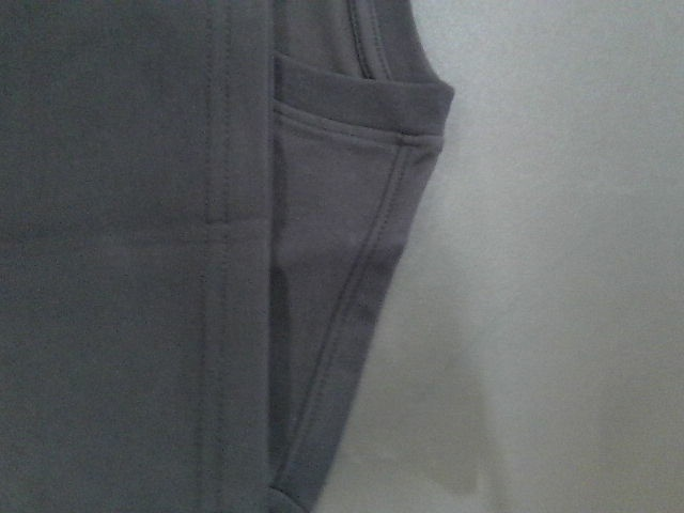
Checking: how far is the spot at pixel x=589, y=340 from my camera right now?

Around 18.1 cm

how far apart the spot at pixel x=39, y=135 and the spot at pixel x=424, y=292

Around 14.0 cm

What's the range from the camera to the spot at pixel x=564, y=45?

Around 18.8 cm

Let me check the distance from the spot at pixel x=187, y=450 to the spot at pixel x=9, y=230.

Around 9.2 cm

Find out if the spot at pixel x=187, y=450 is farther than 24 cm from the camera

No

